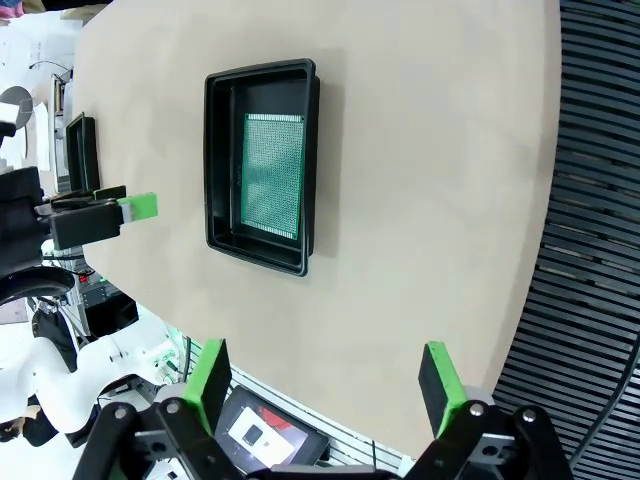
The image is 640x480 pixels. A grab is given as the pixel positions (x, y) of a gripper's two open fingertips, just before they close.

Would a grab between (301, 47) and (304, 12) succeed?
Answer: No

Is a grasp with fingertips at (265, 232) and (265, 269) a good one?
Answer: Yes

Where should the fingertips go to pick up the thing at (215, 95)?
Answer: [[296, 169], [341, 172]]

